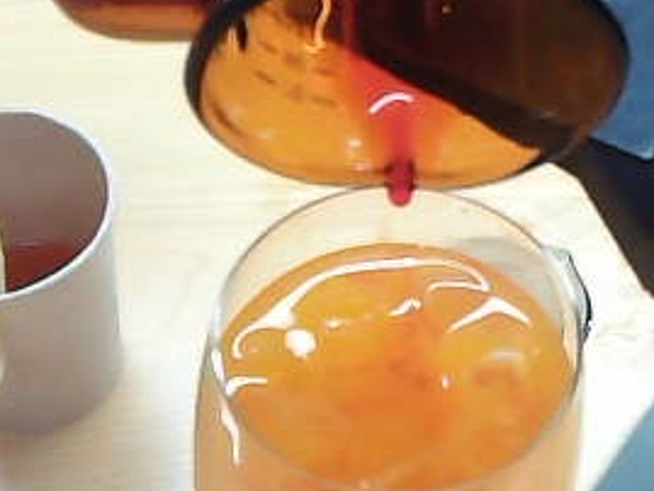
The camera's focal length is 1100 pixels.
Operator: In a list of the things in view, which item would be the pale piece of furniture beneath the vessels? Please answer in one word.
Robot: Table
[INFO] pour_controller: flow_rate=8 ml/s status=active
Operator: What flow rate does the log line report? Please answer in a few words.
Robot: 8 ml/s
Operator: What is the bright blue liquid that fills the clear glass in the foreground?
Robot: The liquid in the clear glass is orange rather than bright blue.
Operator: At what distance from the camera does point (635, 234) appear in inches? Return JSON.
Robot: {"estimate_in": 6.7}
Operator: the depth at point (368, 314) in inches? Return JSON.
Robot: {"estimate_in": 8.4}
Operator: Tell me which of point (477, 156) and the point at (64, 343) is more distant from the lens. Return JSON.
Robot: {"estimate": "point at (64, 343)"}
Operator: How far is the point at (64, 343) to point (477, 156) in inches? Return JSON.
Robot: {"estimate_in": 9.0}
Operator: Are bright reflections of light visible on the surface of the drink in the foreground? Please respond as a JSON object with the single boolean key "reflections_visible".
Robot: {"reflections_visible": true}
